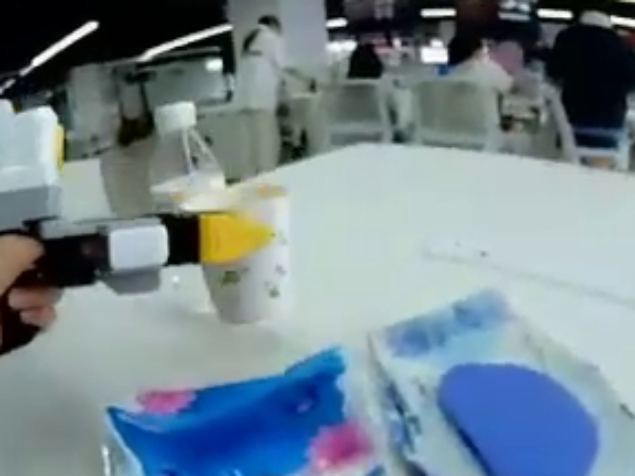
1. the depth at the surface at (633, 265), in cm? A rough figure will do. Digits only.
41
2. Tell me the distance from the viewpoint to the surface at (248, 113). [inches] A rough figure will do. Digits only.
137
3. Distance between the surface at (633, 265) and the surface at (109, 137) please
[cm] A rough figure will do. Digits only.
573
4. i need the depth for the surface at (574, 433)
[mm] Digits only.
199
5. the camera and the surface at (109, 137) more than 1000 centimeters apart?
no
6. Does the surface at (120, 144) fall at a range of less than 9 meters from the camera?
yes
